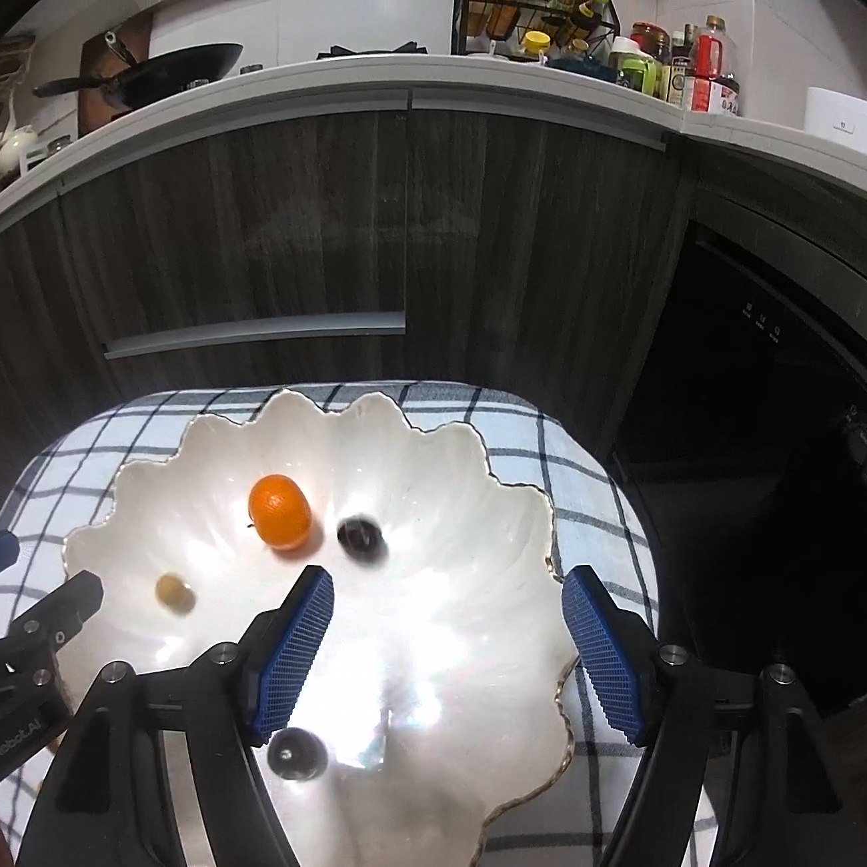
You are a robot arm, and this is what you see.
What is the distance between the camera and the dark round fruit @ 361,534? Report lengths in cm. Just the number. 24.6
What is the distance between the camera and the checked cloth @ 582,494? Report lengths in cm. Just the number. 29.4
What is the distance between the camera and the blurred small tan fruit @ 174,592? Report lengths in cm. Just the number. 20.0
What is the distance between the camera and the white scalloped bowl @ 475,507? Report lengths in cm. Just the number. 22.8
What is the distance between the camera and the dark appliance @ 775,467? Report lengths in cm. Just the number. 35.2
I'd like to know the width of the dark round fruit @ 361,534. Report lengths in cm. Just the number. 2.6
